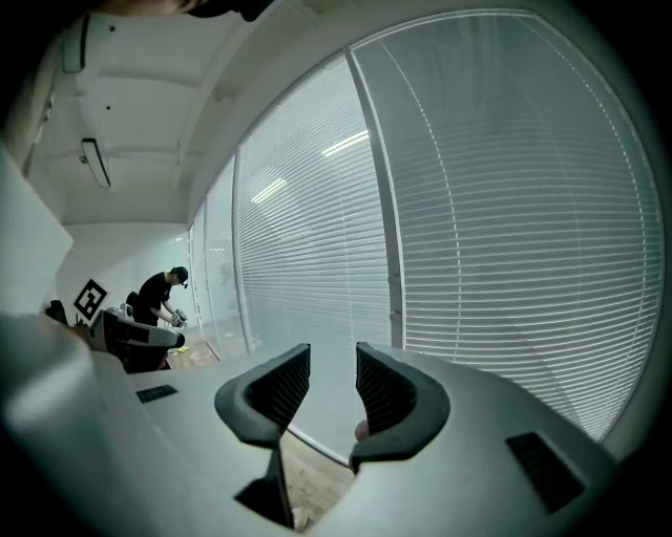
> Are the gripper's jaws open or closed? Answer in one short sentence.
The gripper is open, with a gap between its two jaws.
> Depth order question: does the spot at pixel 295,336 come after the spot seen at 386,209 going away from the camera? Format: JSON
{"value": true}
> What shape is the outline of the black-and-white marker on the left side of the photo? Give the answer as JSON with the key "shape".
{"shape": "square, tilted like a diamond"}
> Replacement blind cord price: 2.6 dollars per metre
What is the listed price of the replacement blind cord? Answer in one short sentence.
The replacement blind cord costs 2.6 dollars per metre.
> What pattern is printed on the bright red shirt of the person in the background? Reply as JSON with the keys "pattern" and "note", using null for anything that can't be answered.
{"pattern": null, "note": "The person's shirt is black, not bright red."}
